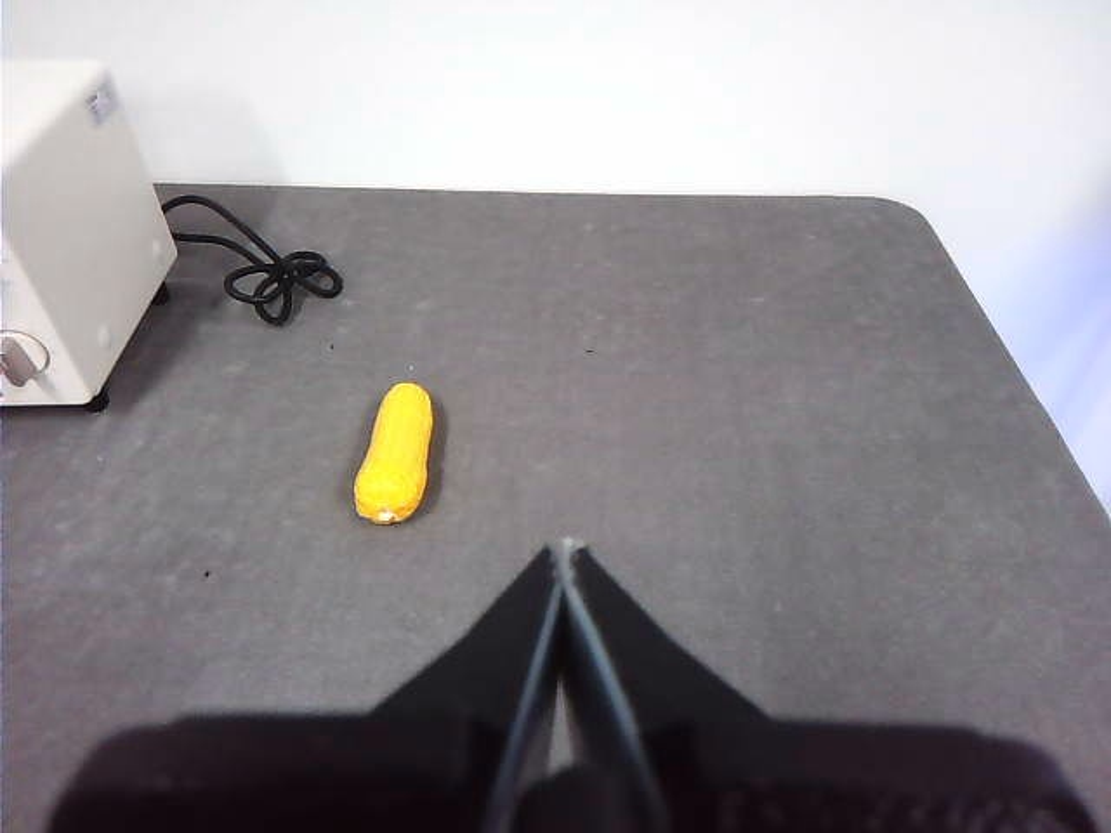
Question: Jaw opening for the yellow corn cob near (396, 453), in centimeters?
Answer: around 4.4cm

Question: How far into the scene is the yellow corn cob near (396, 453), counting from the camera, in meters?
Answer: around 0.535m

